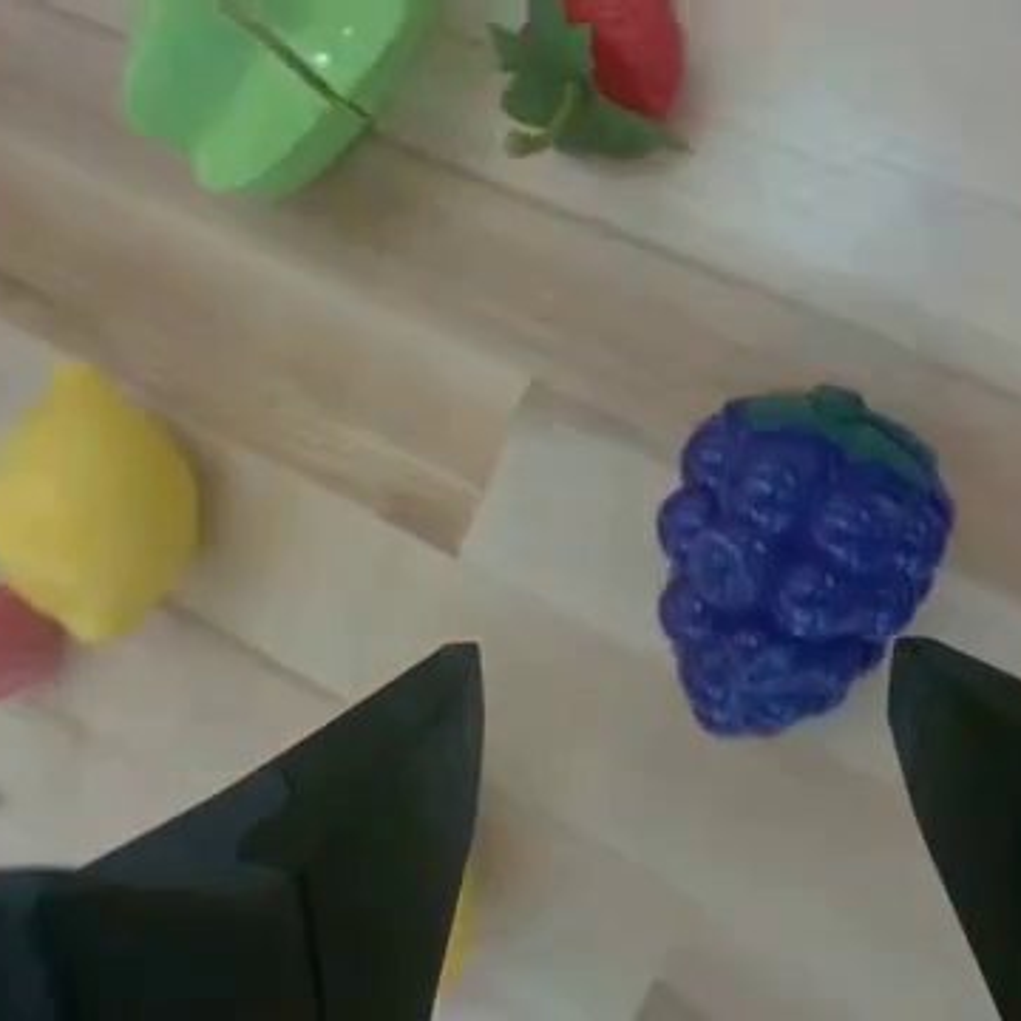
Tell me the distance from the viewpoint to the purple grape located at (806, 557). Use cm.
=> 14.3 cm
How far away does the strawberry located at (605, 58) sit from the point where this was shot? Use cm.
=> 16.2 cm
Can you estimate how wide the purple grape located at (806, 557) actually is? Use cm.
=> 4.4 cm
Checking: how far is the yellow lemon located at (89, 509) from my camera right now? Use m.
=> 0.191 m
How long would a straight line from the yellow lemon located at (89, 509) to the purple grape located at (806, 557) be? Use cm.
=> 14.7 cm
